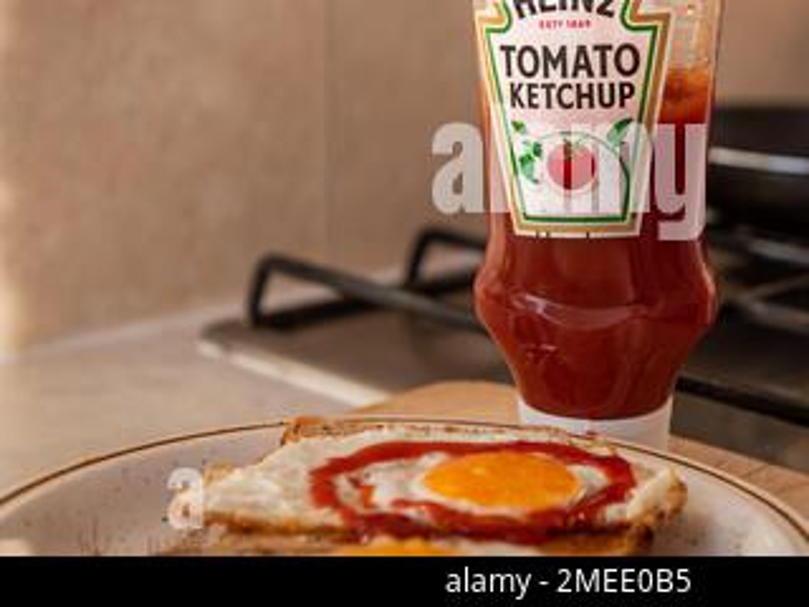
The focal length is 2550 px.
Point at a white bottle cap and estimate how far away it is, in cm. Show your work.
Location: (610, 428)
Edges: (519, 416), (668, 431)
Apparent size = √((668 - 519)² + (431 - 416)²) = 150 px
True size ≈ 5.0 cm
Distance = focal length × true size / apparent size = 2550 × 5.0 / 150 = 85.0 cm
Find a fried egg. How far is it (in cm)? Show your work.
Location: (438, 484)
Edges: (185, 504), (681, 484)
Apparent size = √((681 - 185)² + (504 - 484)²) = 496 px
True size ≈ 14.7 cm
Distance = focal length × true size / apparent size = 2550 × 14.7 / 496 = 75.6 cm
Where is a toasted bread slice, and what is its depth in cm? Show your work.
Location: (340, 539)
Edges: (208, 504), (683, 499)
Apparent size = √((683 - 208)² + (504 - 499)²) = 475 px
True size ≈ 13.8 cm
Distance = focal length × true size / apparent size = 2550 × 13.8 / 475 = 74.1 cm
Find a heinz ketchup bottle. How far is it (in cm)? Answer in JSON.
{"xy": [595, 137], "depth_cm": 80.1}
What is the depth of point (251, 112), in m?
1.107
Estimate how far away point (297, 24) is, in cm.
111.8
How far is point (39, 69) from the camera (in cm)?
101.1
